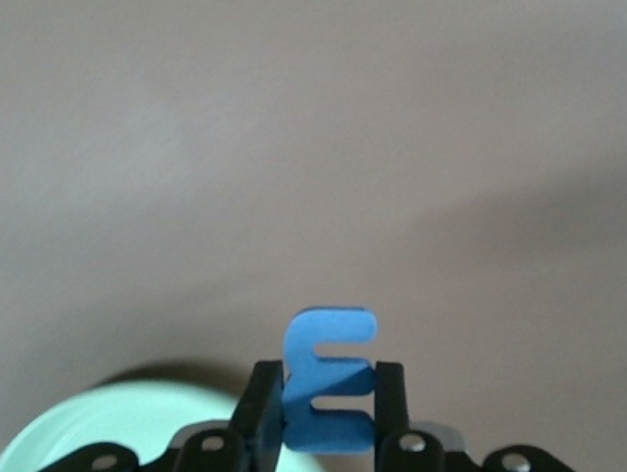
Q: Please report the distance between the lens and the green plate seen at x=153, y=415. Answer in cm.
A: 33.3 cm
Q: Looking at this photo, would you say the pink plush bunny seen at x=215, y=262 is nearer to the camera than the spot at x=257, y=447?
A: No pink plush bunny visible
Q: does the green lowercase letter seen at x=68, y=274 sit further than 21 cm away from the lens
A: No green lowercase letter visible
